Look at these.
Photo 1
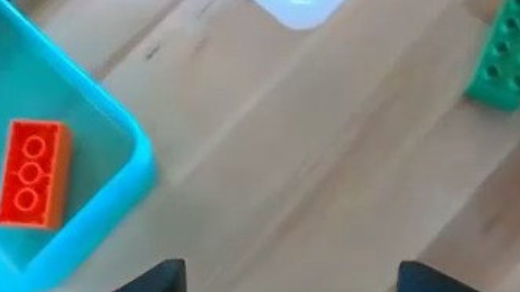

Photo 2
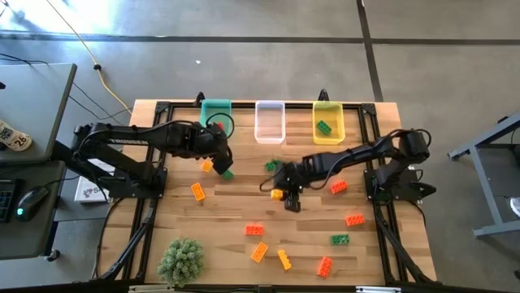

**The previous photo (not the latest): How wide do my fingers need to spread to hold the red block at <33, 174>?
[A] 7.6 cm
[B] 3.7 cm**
[B]

